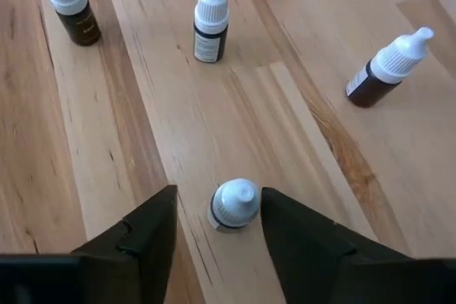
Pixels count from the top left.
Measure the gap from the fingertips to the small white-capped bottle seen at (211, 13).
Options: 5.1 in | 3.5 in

3.5 in

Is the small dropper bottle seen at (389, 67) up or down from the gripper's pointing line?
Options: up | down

up

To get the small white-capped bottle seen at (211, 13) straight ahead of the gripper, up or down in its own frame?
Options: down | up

up

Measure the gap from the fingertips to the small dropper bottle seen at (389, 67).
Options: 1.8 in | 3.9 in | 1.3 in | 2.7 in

3.9 in

